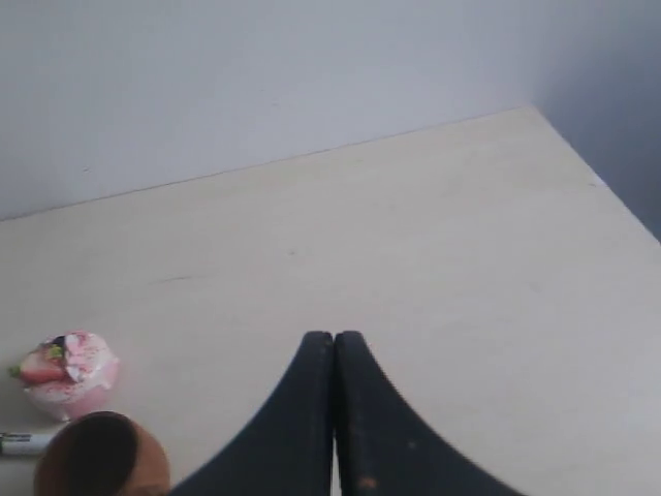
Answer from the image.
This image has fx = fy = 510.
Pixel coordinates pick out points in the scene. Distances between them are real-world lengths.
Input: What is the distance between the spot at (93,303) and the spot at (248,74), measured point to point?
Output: I'd say 10.7 inches.
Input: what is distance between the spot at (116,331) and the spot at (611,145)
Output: Roughly 28.9 inches in a straight line.
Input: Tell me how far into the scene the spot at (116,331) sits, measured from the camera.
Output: The depth is 18.7 inches.
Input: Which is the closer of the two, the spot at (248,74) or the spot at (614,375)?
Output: Pretty sure it's the spot at (614,375).
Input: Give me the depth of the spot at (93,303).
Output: It's roughly 19.6 inches from the lens.
